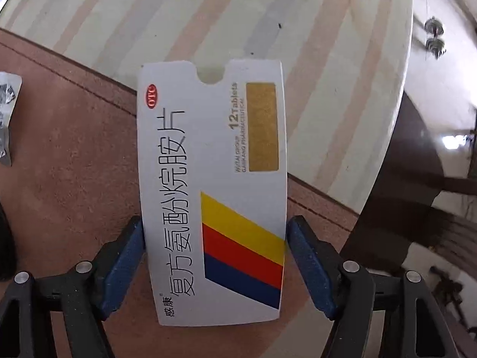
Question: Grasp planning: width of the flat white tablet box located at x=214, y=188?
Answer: 6.9 cm.

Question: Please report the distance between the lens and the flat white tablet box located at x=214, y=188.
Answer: 10.6 cm.

